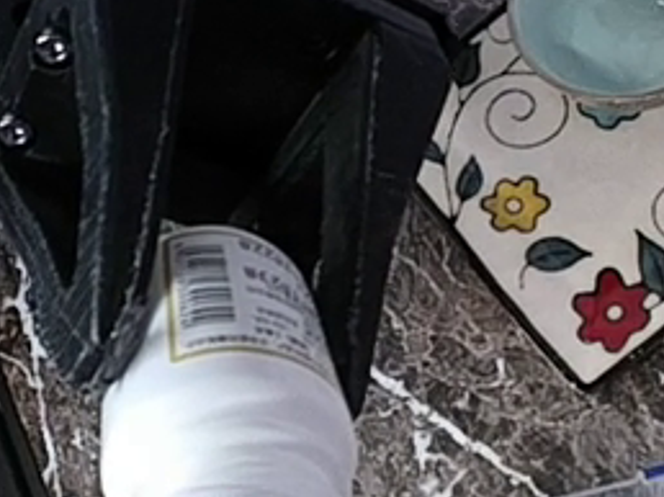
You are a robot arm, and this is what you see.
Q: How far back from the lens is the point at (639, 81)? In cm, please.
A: I'd say 42.9 centimetres.
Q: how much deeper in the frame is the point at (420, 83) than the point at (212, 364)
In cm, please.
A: Close to 6.1 centimetres.
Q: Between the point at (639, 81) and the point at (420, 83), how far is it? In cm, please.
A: Estimated: 30.2 centimetres.
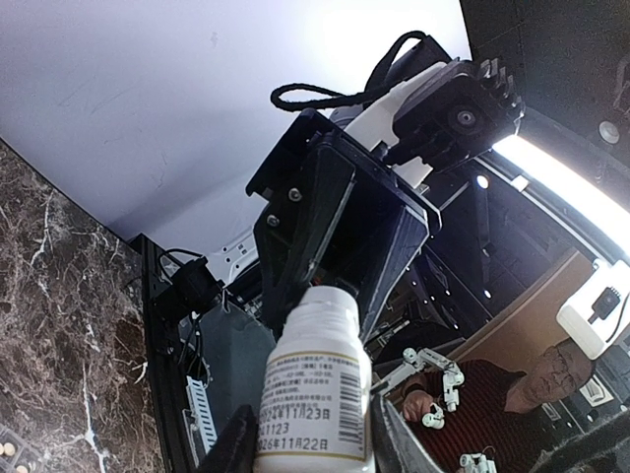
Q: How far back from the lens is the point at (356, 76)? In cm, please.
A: I'd say 67.9 centimetres.
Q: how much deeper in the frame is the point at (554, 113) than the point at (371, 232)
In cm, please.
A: Close to 209.1 centimetres.
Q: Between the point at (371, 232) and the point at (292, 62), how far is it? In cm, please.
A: Estimated: 55.8 centimetres.
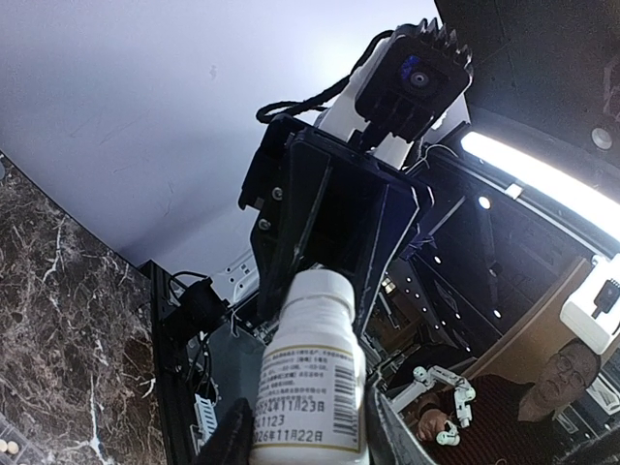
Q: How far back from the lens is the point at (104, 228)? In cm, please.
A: I'd say 64.8 centimetres.
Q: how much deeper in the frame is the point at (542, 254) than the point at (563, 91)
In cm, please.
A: Close to 130.5 centimetres.
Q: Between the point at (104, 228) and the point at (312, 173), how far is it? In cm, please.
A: Estimated: 66.6 centimetres.
